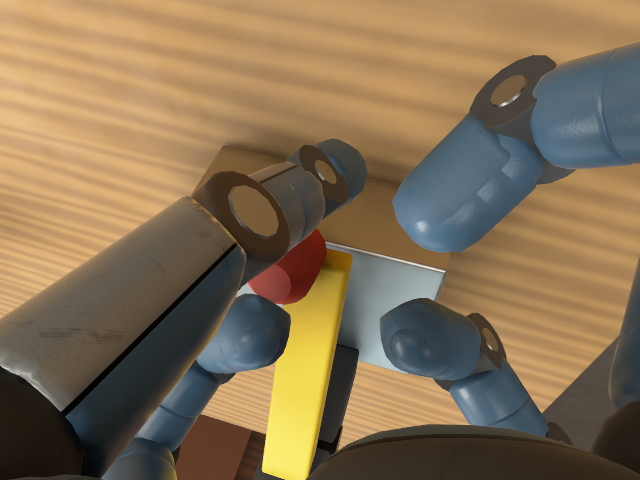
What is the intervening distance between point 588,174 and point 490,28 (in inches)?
3.26

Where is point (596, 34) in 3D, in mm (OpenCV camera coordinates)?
(99, -73, 181)

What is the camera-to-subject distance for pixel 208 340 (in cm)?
8.5

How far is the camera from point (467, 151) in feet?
0.344

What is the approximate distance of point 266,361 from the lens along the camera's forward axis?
145mm

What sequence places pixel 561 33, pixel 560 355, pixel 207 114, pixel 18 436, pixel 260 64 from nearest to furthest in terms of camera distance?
pixel 18 436, pixel 561 33, pixel 260 64, pixel 207 114, pixel 560 355

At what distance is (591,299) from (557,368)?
0.083 meters

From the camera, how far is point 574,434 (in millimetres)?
2129

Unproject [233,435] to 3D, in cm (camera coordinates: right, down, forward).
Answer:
(-18.6, 41.9, 108.5)

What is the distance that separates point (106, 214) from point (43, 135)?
0.070 metres

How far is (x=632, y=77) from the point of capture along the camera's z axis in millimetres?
82

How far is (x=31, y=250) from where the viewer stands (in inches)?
17.59

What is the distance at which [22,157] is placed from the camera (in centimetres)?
34.2

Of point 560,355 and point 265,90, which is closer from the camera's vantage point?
point 265,90

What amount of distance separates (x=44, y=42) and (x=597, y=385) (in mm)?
2010

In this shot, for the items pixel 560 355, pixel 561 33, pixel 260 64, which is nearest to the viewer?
pixel 561 33

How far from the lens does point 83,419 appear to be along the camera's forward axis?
57 millimetres

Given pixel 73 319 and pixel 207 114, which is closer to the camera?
pixel 73 319

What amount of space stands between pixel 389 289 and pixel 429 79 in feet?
0.325

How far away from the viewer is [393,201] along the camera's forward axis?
11.9 centimetres

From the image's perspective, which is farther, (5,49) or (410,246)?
(5,49)

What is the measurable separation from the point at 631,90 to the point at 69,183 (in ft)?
1.146

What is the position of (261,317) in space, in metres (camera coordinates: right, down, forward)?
(-0.017, 0.022, 0.143)
